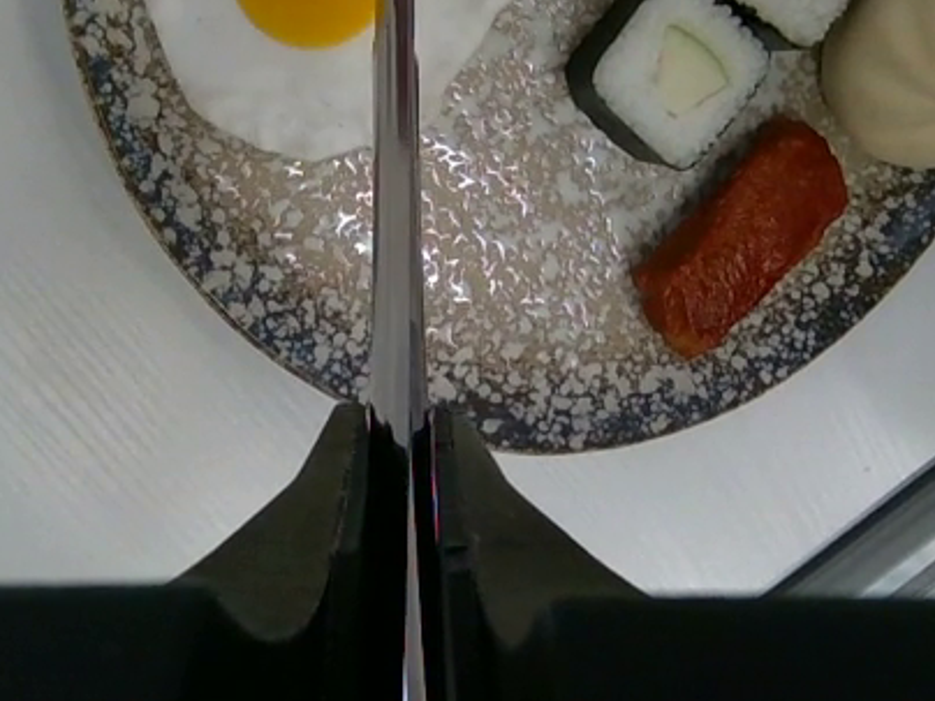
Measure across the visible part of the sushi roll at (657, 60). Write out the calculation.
True size ≈ 4.3 cm
Opposite edges: (605, 17), (730, 120)
Size in the image = sqrt((730 - 605)^2 + (120 - 17)^2) = 162 px
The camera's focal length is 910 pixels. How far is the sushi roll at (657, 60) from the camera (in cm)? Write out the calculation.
Depth = focal length * true size / size in the image = 910 * 4.3 / 162 = 24.2 cm
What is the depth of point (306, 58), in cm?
22.2
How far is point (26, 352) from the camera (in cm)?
24.6
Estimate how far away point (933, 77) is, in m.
0.233
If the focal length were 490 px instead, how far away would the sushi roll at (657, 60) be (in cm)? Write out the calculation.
Depth = focal length * true size / size in the image = 490 * 4.3 / 162 = 13.0 cm
